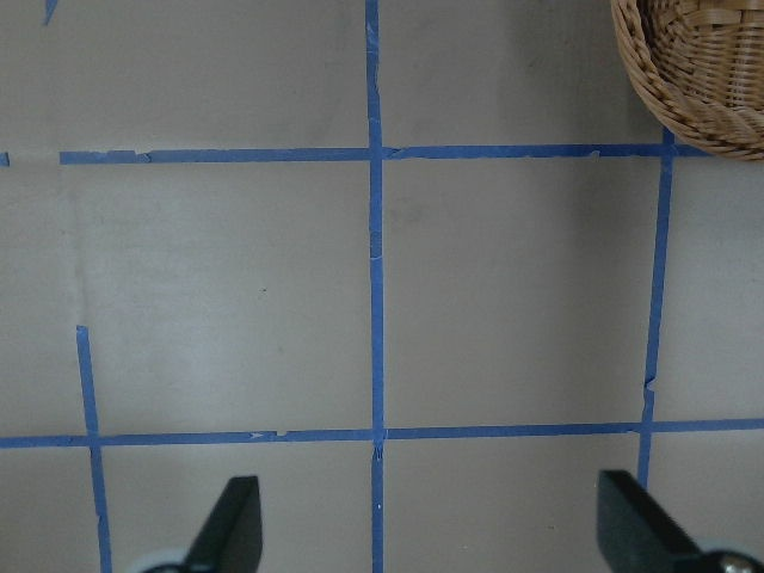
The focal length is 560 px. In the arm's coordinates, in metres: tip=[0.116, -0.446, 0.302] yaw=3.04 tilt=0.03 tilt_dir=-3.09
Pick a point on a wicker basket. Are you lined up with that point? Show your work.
Wicker basket: at (690, 53)
Spot straight below the gripper: (390, 316)
Error right in the picture: about 0.234 m
Error up in the picture: about 0.203 m
Picture right, in the arm's axes = (cos(yaw), sin(yaw)) = (cos(3.04), sin(3.04)) = (-0.995, 0.101)
Picture up, in the arm's axes = (-sin(yaw), cos(yaw)) = (-0.101, -0.995)
Move = error right * picture right + error up * picture up = 0.234 * (-0.995, 0.101) + 0.203 * (-0.101, -0.995) = (-0.253, -0.178) m
Goal = tip + move = (0.116, -0.446) + (-0.253, -0.178) = (-0.137, -0.624) m
Length of the move = sqrt((-0.253)^2 + (-0.178)^2) = 0.309 m
Lined up (within 0.02 m)? 0.309 >= 0.02, so no
